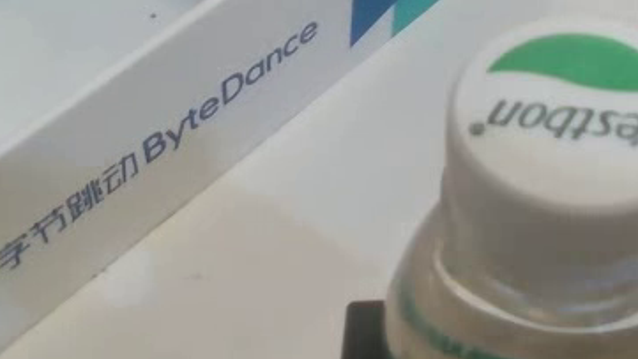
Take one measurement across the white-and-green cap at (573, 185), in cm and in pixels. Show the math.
Real size ≈ 3.9 cm
Endpoints: (564, 294), (589, 19)
Apparent size = sqrt((589 - 564)^2 + (294 - 19)^2) = 276 px
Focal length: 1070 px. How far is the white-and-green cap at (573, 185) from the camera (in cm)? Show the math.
Depth = focal length * real size / apparent size = 1070 * 3.9 / 276 = 15.1 cm
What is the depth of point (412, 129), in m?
0.378
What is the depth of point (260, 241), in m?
0.348
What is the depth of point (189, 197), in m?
0.354
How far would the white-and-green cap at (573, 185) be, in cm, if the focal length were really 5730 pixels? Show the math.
Depth = focal length * real size / apparent size = 5730 * 3.9 / 276 = 81.0 cm
